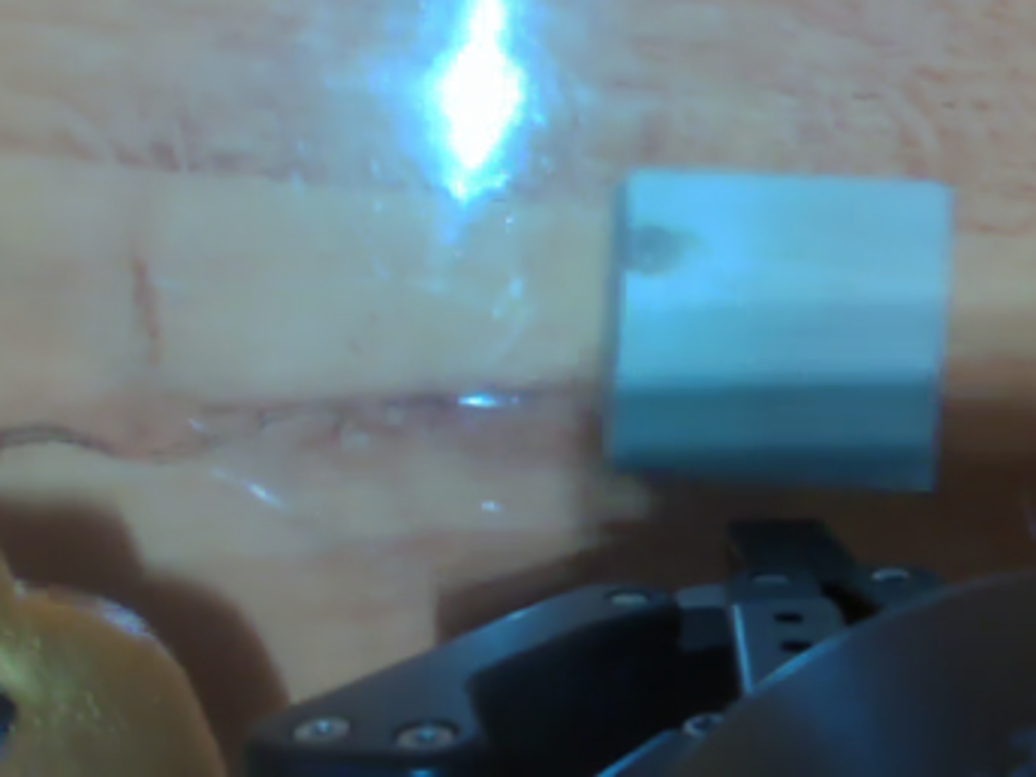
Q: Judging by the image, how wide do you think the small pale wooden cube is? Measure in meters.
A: 0.062 m.
